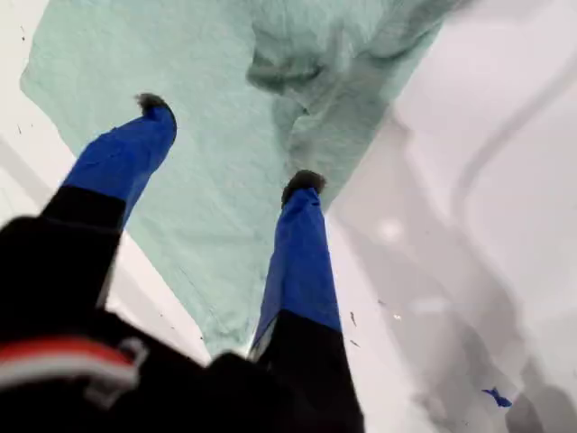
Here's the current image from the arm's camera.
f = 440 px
**How far off is the surface at (202, 267) from whoever took this picture?
[A] 3.6 inches [B] 2.0 inches [C] 6.7 inches [D] 12.3 inches**
D

**What distance separates the surface at (337, 252) from the surface at (333, 210)?
[A] 1.0 inches [B] 2.2 inches [C] 4.8 inches [D] 0.5 inches**
A

**Distance of the surface at (337, 252) from the lens?
[A] 6.9 inches [B] 9.9 inches**
B

**Compute the depth of the surface at (333, 210) in camera coordinates.
[A] 5.1 inches [B] 9.5 inches**
B

